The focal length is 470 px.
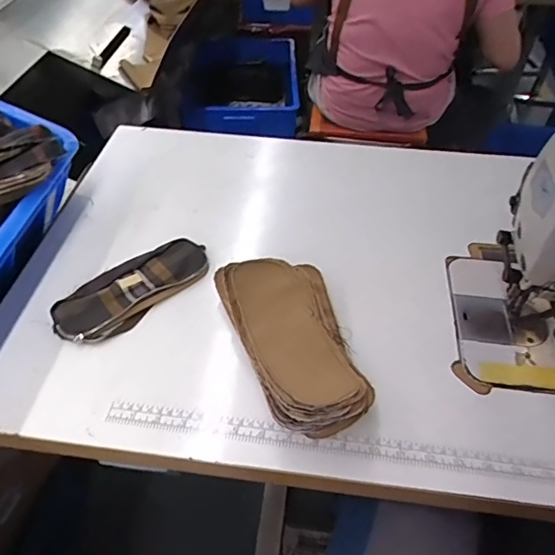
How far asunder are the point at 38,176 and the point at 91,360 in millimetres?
224

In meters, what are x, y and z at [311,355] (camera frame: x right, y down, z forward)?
(0.032, 0.075, 0.448)

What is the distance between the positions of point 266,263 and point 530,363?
0.972ft

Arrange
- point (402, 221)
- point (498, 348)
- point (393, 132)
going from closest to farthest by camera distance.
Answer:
point (498, 348) < point (402, 221) < point (393, 132)

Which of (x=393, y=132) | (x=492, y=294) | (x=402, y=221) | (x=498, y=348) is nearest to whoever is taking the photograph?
(x=498, y=348)

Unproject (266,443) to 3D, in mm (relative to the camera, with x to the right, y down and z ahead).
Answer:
(-10, 155, 433)

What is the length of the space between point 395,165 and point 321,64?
1.965ft

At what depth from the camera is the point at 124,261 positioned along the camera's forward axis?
1.864 ft

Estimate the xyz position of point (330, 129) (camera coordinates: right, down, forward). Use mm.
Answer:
(143, -400, 1259)

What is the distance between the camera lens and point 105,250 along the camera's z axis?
587 mm

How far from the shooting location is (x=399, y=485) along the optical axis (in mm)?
409

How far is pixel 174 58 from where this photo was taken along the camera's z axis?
139.8cm

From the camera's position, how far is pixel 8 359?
0.484 metres

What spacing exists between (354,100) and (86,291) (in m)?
0.887

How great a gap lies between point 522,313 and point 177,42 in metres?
1.301

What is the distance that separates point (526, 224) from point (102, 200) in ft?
1.723

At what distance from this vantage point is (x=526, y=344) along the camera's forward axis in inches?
19.80

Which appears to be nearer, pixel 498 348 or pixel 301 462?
pixel 301 462

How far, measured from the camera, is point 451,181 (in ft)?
2.508

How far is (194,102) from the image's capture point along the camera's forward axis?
1.374 meters

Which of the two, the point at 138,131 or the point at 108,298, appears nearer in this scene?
the point at 108,298

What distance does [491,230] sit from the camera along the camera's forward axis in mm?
797

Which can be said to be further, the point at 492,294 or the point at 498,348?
the point at 492,294
